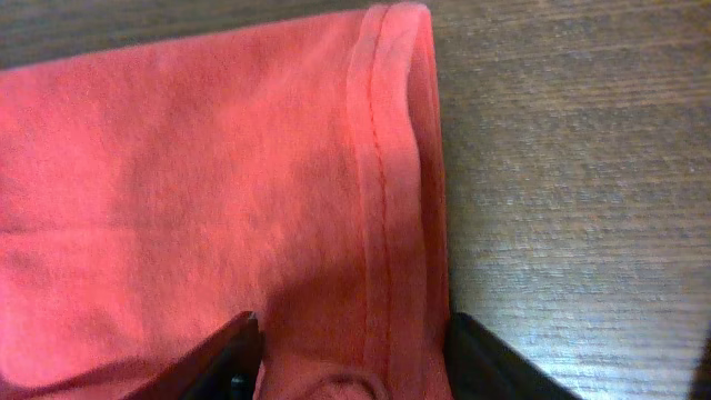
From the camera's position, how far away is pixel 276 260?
3.90 inches

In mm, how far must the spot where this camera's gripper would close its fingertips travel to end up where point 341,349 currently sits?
6

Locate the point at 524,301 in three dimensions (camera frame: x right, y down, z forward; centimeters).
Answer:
(4.7, 2.8, 9.7)

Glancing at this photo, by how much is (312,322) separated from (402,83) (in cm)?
6.7

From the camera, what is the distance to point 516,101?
0.099m

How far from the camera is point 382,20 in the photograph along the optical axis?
93 mm

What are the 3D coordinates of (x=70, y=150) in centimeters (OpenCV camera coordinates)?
(-8.8, -1.5, 11.1)

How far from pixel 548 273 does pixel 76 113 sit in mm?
146

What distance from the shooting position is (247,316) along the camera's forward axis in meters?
0.087

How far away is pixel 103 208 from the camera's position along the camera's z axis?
11.0cm

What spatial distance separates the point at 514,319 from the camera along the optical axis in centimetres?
9.7

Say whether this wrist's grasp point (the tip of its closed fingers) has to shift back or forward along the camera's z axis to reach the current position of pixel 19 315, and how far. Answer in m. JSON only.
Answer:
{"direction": "forward", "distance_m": 0.019}

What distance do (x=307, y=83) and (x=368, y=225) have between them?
4.1cm

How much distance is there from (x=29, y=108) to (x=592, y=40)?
168 millimetres

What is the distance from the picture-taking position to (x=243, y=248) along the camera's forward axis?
0.332 ft

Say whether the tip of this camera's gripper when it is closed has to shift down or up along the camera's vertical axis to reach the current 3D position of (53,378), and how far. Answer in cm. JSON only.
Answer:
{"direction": "down", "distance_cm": 2.2}

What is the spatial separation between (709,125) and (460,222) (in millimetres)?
67

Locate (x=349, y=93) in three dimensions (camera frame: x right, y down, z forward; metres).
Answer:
(-0.001, -0.027, 0.094)

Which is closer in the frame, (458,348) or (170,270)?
(458,348)

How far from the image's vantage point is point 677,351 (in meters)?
0.091

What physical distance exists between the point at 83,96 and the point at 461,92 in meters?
0.114

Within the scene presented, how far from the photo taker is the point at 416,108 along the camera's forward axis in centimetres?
9.4

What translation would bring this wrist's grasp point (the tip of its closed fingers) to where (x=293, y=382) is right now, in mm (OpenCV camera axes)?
(-16, 15, 2)
